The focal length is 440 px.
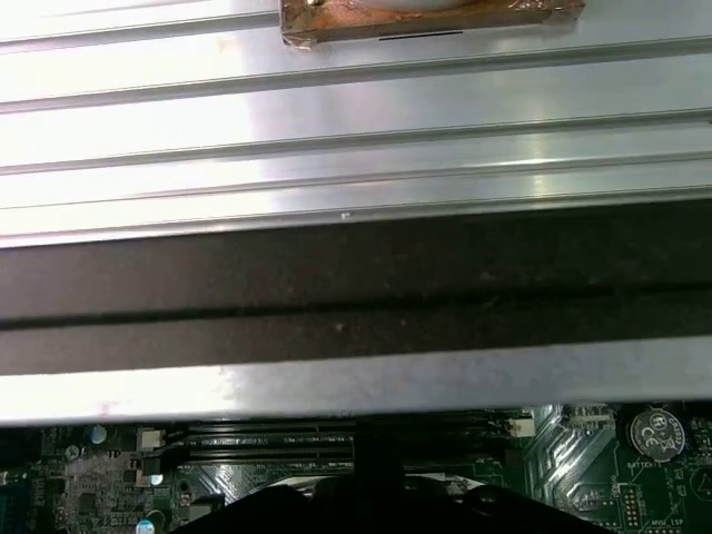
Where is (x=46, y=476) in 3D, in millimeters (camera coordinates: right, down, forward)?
(-137, 90, 192)

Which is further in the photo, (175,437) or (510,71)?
(510,71)

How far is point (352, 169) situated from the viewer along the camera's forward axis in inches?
9.12

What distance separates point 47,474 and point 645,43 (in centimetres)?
35.6

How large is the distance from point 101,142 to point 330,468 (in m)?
0.212

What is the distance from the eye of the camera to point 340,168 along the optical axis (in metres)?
0.232

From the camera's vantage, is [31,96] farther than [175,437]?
Yes

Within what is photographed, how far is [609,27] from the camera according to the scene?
228 millimetres

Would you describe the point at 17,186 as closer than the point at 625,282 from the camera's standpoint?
No

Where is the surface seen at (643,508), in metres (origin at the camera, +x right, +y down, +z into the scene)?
(0.112, 0.092, 0.170)

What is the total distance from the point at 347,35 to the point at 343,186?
0.083 m

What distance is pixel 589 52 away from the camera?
0.748 feet

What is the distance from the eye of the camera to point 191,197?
0.776 feet

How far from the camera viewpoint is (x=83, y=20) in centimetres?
25.3

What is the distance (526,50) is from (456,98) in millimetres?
45

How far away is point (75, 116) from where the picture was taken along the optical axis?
9.70 inches

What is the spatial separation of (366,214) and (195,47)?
136 mm

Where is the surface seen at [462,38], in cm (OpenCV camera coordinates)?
(5.6, -12.5, 23.3)

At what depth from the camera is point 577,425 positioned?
0.177 metres

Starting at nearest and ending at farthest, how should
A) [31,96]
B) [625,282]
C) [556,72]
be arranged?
1. [625,282]
2. [556,72]
3. [31,96]

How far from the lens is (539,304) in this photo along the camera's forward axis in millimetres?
42

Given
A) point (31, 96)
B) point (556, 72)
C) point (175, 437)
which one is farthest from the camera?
point (31, 96)

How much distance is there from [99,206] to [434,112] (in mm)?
189
